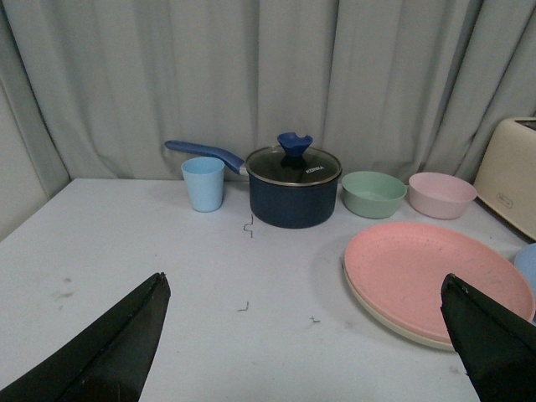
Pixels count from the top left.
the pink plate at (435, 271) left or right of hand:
right
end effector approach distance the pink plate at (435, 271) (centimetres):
28.5
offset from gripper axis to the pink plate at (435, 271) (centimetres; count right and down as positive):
[23.0, 24.8]
